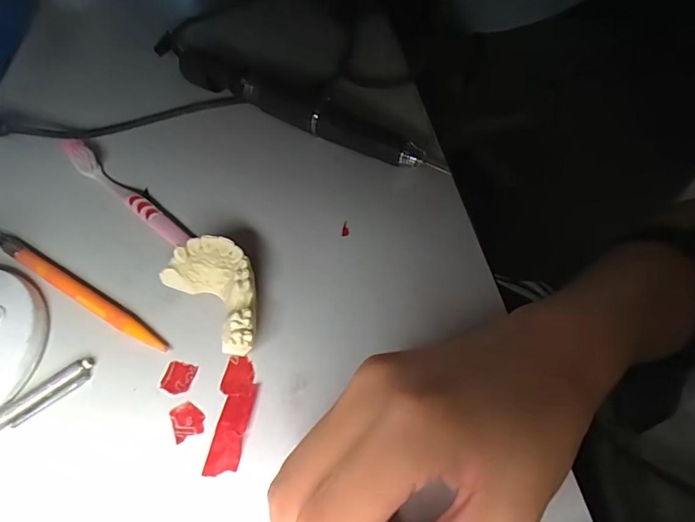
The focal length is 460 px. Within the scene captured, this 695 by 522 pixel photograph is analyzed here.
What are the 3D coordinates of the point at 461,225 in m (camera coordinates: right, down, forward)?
(0.070, -0.022, 0.281)

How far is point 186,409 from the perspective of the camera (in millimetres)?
225

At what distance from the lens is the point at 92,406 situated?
0.747ft

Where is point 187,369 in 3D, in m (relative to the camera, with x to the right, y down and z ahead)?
(-0.082, 0.056, 0.236)

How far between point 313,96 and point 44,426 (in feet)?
0.794

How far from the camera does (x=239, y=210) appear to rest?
0.940ft

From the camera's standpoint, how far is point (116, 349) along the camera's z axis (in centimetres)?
24.1

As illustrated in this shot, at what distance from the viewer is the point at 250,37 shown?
0.360 metres

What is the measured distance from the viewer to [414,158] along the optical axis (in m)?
0.288

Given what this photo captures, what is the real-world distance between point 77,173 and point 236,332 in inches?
6.89

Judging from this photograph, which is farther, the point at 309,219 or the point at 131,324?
the point at 309,219

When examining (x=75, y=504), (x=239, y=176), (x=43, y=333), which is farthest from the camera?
(x=239, y=176)

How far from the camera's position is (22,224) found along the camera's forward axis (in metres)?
0.285

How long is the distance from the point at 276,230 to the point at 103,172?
127mm

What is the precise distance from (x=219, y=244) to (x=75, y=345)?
0.304 feet

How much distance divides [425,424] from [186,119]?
280 mm

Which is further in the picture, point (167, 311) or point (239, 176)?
point (239, 176)

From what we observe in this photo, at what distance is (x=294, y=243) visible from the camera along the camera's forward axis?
275 mm

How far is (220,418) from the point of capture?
22.1 centimetres

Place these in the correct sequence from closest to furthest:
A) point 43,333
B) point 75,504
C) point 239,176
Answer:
1. point 75,504
2. point 43,333
3. point 239,176

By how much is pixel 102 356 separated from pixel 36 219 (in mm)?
112

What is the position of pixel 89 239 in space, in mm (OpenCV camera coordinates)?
(-156, -13, 277)
